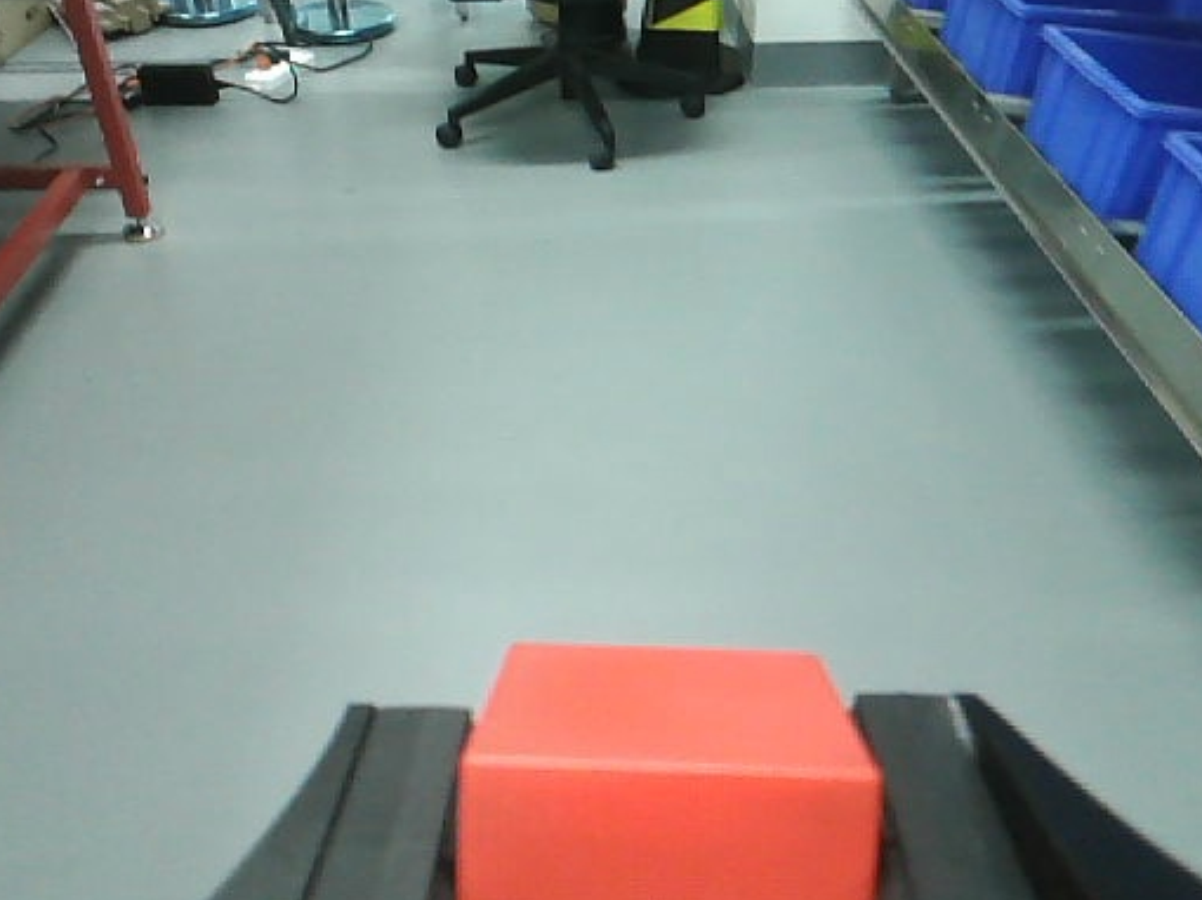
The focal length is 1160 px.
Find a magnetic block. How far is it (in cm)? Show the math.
Position in the image: (672, 806)
Opposite edges: (458, 855), (875, 855)
Apparent size = 875 - 458 = 417 px
Physical size ≈ 3.4 cm
Depth = focal length * physical size / apparent size = 1160 * 3.4 / 417 = 9.5 cm
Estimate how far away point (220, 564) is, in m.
1.578
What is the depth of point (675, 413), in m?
1.845
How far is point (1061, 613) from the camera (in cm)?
152.4
